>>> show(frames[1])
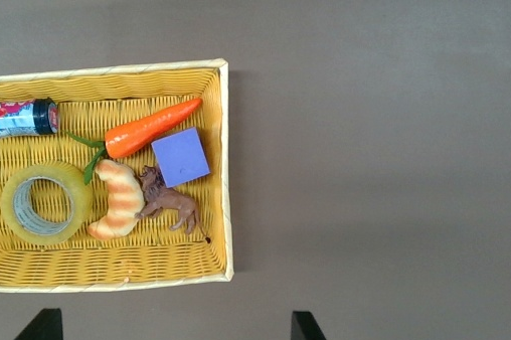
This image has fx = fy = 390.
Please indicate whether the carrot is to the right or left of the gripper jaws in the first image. left
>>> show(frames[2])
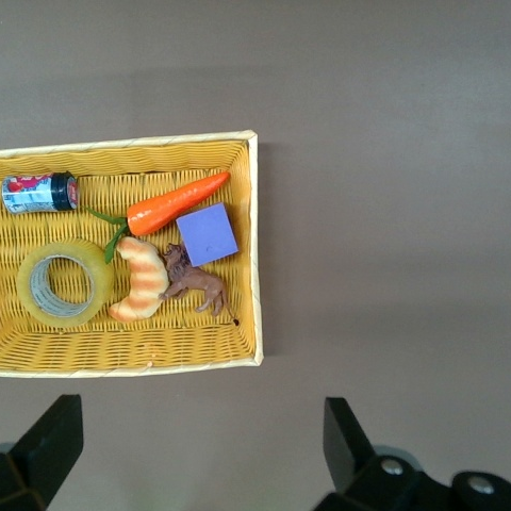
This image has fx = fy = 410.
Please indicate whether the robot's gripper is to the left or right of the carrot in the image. right
